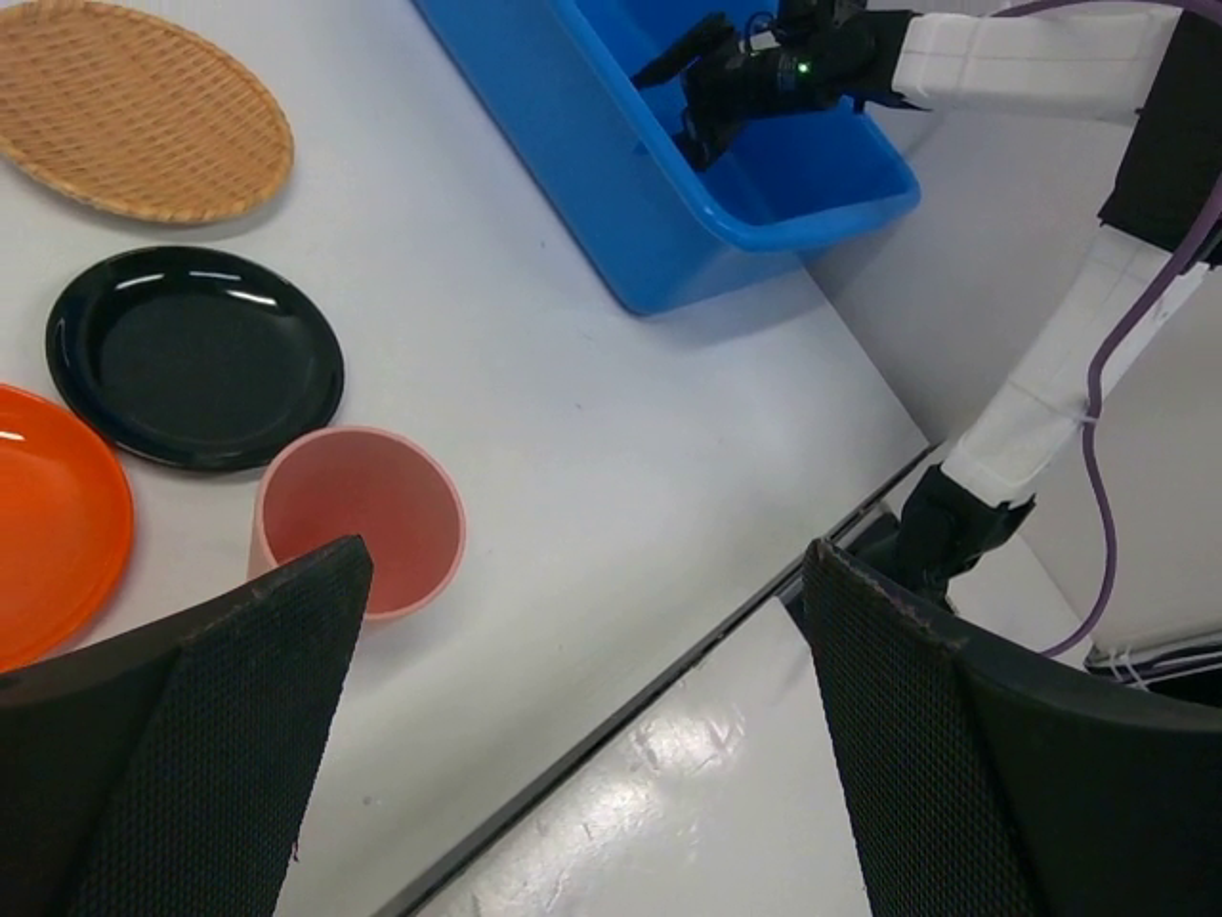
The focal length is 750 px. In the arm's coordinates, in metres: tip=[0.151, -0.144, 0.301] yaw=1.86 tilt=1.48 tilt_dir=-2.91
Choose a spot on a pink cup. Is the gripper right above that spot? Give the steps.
Pink cup: pixel (363, 482)
Going straight down, the gripper lands at: (285, 781)
Gap right in the picture ≈ -0.010 m (measured parallel to the ground, though from here the point appears right of the landing spot)
Gap up in the picture ≈ 0.118 m
Picture right, in the arm's axes = (cos(yaw), sin(yaw)) = (cos(1.86), sin(1.86)) = (-0.285, 0.958)
Picture up, in the arm's axes = (-sin(yaw), cos(yaw)) = (-0.958, -0.285)
Move = gap right · picture right + gap up · picture up = -0.010 · (-0.285, 0.958) + 0.118 · (-0.958, -0.285) = (-0.110, -0.043) m
Target = tip + move = (0.151, -0.144) + (-0.110, -0.043) = (0.041, -0.187) m
Length of the move = √((-0.110)² + (-0.043)²) = 0.118 m
Lined up (within 0.02 m)? 0.118 ≥ 0.02, so no
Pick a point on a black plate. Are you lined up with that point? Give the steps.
Black plate: pixel (184, 352)
Going straight down, the gripper lands at: (285, 781)
Gap right in the picture ≈ -0.109 m
Gap up in the picture ≈ 0.214 m
Picture right, in the arm's axes = (cos(yaw), sin(yaw)) = (cos(1.86), sin(1.86)) = (-0.285, 0.958)
Picture up, in the arm's axes = (-sin(yaw), cos(yaw)) = (-0.958, -0.285)
Move = gap right · picture right + gap up · picture up = -0.109 · (-0.285, 0.958) + 0.214 · (-0.958, -0.285) = (-0.174, -0.165) m
Target = tip + move = (0.151, -0.144) + (-0.174, -0.165) = (-0.023, -0.309) m
Length of the move = √((-0.174)² + (-0.165)²) = 0.240 m
Lined up (within 0.02 m)? 0.240 ≥ 0.02, so no
